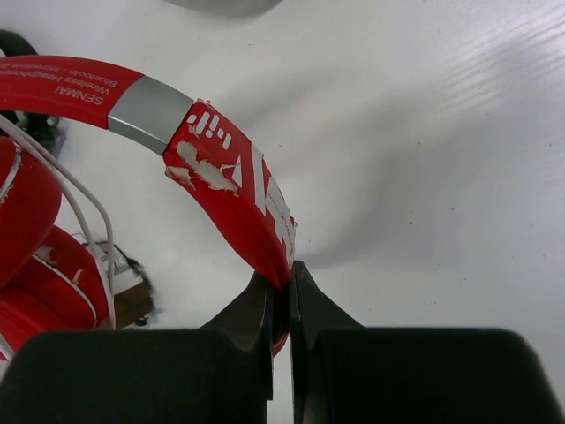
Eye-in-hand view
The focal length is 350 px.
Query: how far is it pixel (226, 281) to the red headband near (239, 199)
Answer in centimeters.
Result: ~31.1 cm
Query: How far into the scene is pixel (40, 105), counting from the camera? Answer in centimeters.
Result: ~8.2 cm
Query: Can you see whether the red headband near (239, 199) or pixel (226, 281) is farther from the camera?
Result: Pixel (226, 281)
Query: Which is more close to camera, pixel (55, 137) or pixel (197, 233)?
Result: Pixel (197, 233)
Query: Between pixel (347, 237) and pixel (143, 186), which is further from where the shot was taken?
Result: Pixel (143, 186)
